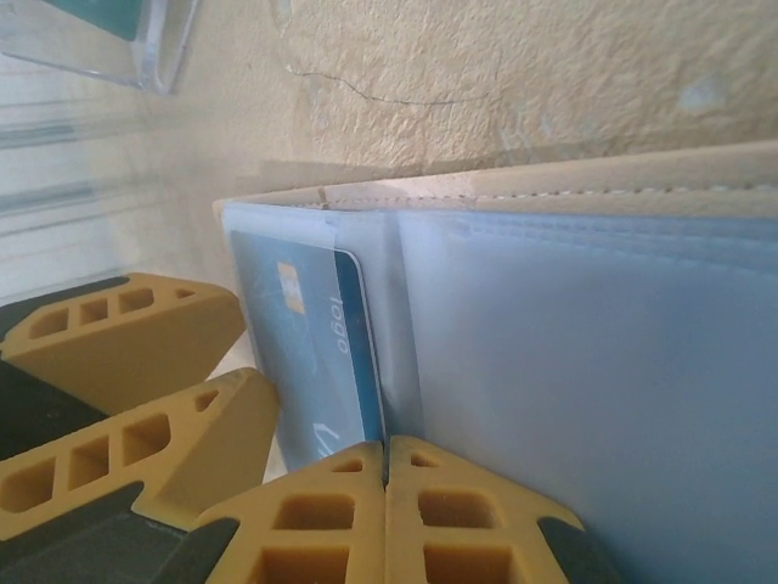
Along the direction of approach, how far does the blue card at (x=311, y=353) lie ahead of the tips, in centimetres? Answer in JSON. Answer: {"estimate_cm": 1.9}
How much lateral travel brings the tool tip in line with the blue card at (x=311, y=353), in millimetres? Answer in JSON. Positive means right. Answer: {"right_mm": -17}
